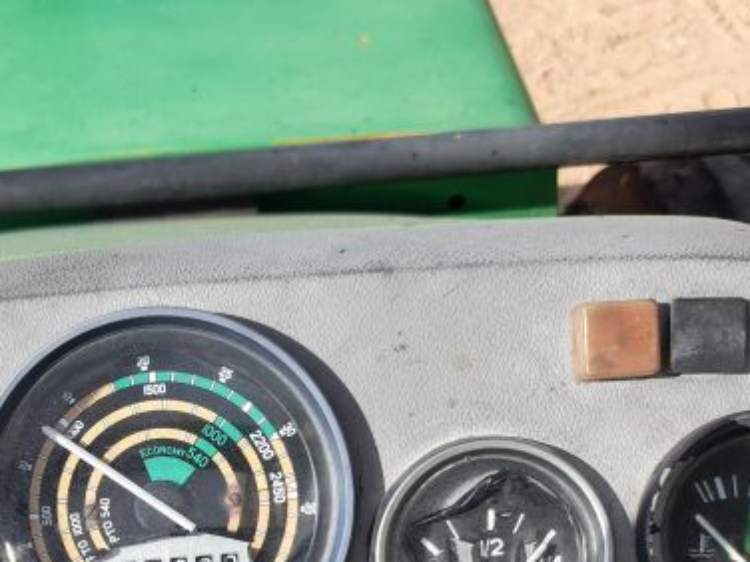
Grasp planning: width of the tachometer needle at x=118, y=479? Answer in a sentence.
Answer: That'd be about 0.3 cm.
Quick question, how long is the tachometer needle at x=118, y=479? Tell me briefly.
Answer: About 5.0 cm, I think.
Camera distance of the tachometer needle at x=118, y=479? Answer in a sentence.
Answer: Its depth is about 55.2 cm.
How far off is the gauge glass cover at x=162, y=501 from whoever took this picture? Tell me briefly.
Answer: About 55.1 cm from the camera.
